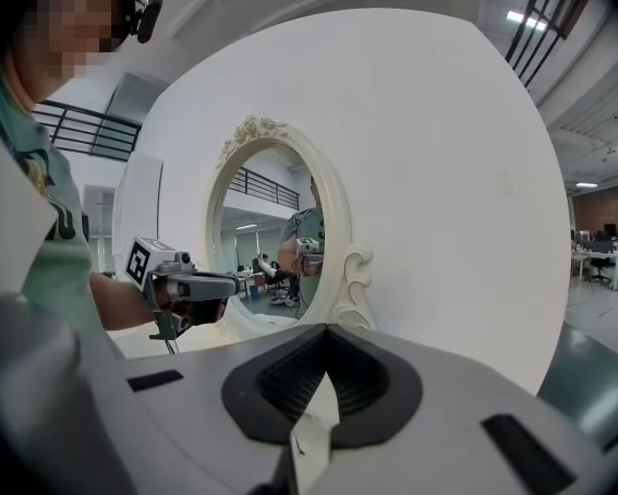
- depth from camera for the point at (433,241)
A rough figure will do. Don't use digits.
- twenty-nine centimetres
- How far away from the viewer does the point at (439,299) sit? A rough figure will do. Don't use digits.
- twenty-eight centimetres
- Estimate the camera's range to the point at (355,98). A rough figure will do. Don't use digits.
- thirty-three centimetres
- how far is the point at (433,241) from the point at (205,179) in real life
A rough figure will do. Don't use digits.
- seventy-seven centimetres
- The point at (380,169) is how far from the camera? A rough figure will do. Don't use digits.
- thirty-three centimetres
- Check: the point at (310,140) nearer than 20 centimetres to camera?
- no
